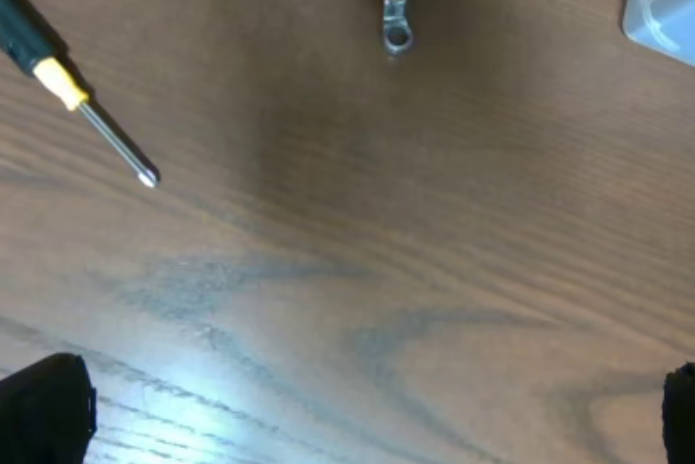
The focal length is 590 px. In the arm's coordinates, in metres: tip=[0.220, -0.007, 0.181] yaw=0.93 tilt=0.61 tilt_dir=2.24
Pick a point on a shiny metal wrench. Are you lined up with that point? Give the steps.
Shiny metal wrench: at (399, 35)
Spot straight below the gripper: (306, 304)
Offset right in the image ≈ 0.043 m
Offset up in the image ≈ 0.136 m
Image right, in the arm's axes = (cos(yaw), sin(yaw)) = (cos(0.93), sin(0.93)) = (0.598, 0.802)
Image up, in the arm's axes = (-sin(yaw), cos(yaw)) = (-0.802, 0.598)
Move = offset right * image right + offset up * image up = 0.043 * (0.598, 0.802) + 0.136 * (-0.802, 0.598) = (-0.083, 0.116) m
Goal = tip + move = (0.220, -0.007) + (-0.083, 0.116) = (0.137, 0.109) m
Length of the move = sqrt((-0.083)^2 + 0.116^2) = 0.143 m
Lined up (within 0.02 m)? 0.143 >= 0.02, so no
